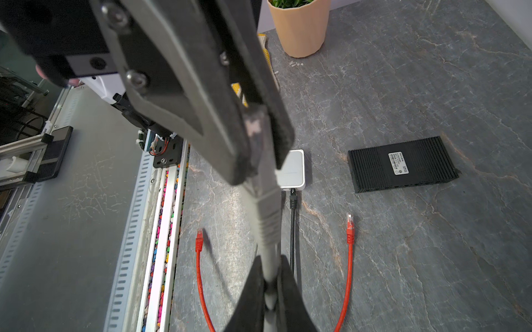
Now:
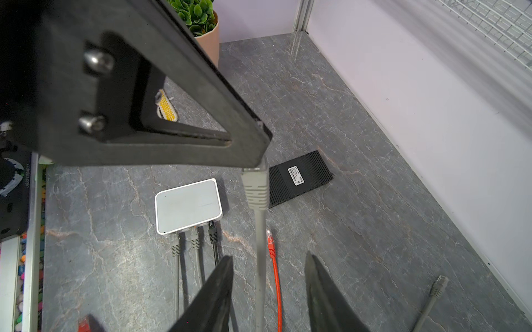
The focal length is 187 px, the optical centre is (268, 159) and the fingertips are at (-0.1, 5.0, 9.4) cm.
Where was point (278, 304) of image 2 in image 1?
[347, 291]
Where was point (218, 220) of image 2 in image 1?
[300, 189]
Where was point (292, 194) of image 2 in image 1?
[388, 184]
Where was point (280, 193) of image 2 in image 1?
[373, 179]
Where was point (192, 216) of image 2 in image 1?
[277, 179]
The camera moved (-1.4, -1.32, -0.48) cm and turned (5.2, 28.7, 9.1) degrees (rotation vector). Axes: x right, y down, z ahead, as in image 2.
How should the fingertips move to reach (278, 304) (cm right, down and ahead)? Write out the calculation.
Same point in image 1: (347, 291)
Lens distortion: small
Without the rotation = (347, 291) rotated by (-5.2, -28.7, -9.1) degrees = (271, 296)
Parallax in y = 296 - 304 = -8 px, too small to triangulate
Depth by eye ≈ 29.1 cm
Right of the camera ≈ 1.5 cm
Down from the camera ≈ 21.1 cm
Offset = (right, down, depth) - fingertips = (1.5, 21.1, 29.1) - (-0.1, 5.0, 9.4) = (1.6, 16.1, 19.7) cm
Between the fingers? no
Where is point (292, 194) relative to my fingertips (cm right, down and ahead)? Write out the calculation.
Same point in image 1: (388, 184)
Lens distortion: small
Without the rotation = (388, 184) rotated by (-5.2, -28.7, -9.1) degrees = (285, 187)
Parallax in x = 285 - 292 = -7 px, too small to triangulate
Depth by eye ≈ 34.8 cm
Right of the camera ≈ 4.4 cm
Down from the camera ≈ 6.1 cm
Offset = (right, down, depth) - fingertips = (4.4, 6.1, 34.8) - (-0.1, 5.0, 9.4) = (4.5, 1.1, 25.4) cm
Between the fingers? no
